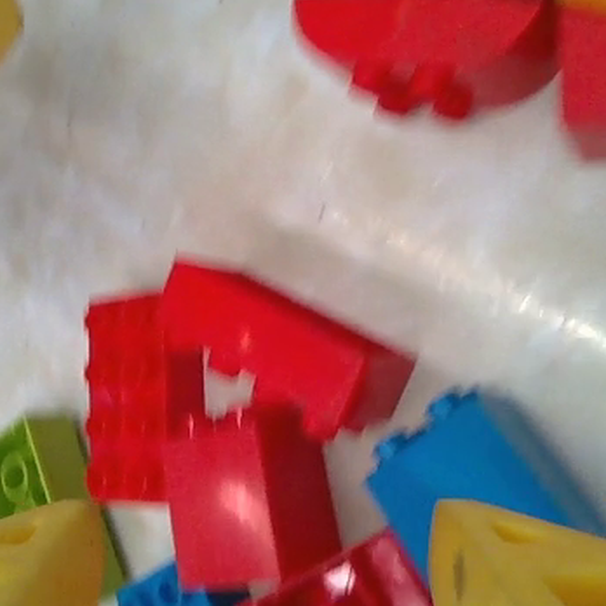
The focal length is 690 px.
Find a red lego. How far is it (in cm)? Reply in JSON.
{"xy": [251, 507], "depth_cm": 16.6}
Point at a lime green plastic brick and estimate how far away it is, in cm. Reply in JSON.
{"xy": [30, 467], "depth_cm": 22.7}
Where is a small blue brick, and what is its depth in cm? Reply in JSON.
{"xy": [476, 450], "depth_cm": 13.9}
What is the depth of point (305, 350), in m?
0.16
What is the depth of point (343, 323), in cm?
18.9
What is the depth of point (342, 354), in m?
0.16
